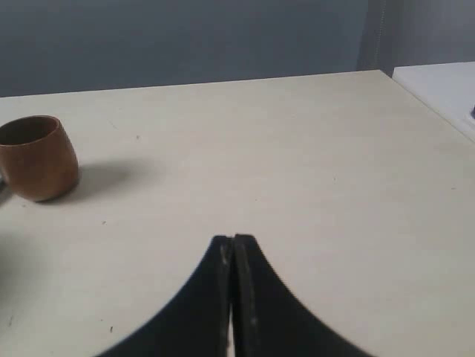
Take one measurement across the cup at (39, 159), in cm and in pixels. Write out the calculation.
Actual size: about 9.5 cm
Edge pixels: (39, 115), (39, 201)
Size in pixels = 201 - 115 = 86 px
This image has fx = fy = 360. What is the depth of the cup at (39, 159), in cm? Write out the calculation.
Distance from the camera = focal length * actual size / size in pixels = 360 * 9.5 / 86 = 39.8 cm
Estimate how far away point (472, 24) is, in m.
0.797
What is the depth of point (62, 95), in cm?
64.6
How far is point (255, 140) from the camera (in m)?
0.502
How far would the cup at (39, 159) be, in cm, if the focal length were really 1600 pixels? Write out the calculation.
Distance from the camera = focal length * actual size / size in pixels = 1600 * 9.5 / 86 = 176.7 cm
